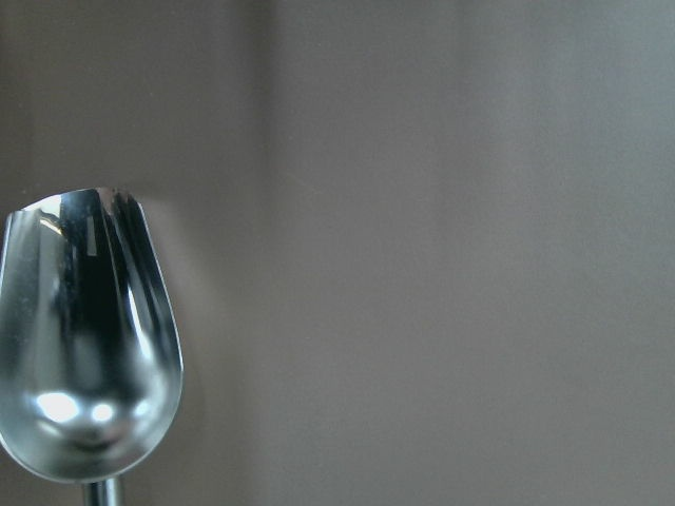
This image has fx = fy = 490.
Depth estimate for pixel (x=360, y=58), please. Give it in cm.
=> 26.7 centimeters
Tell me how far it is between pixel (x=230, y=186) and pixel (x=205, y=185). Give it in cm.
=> 1.4 centimeters
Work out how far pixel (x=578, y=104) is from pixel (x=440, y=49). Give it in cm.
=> 8.4 centimeters
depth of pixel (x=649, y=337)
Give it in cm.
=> 28.4 centimeters
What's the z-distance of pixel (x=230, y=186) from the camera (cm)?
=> 26.9 centimeters
